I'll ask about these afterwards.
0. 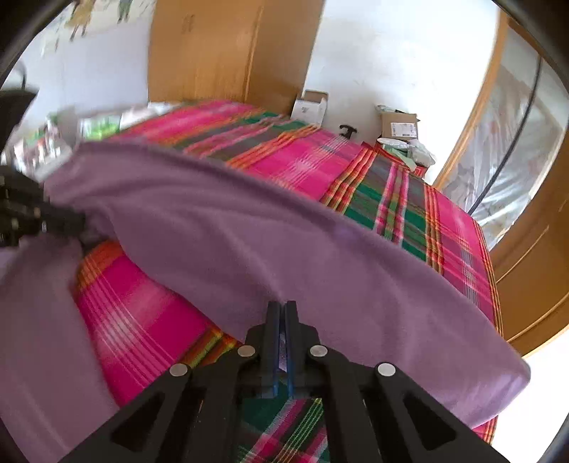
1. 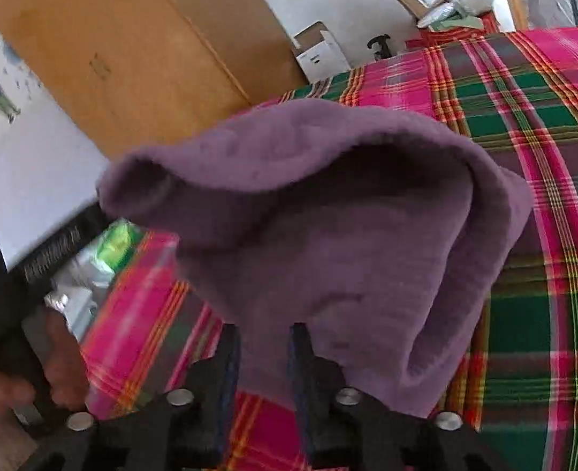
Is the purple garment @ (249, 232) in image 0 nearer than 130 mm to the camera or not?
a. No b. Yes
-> a. No
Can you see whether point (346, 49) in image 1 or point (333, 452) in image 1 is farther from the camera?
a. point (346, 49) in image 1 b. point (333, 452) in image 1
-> a. point (346, 49) in image 1
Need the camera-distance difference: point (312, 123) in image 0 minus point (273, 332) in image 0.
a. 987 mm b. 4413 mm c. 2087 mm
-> a. 987 mm
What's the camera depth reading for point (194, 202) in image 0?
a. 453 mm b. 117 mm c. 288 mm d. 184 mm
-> d. 184 mm
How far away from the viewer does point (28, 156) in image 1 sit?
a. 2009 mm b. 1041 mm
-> b. 1041 mm
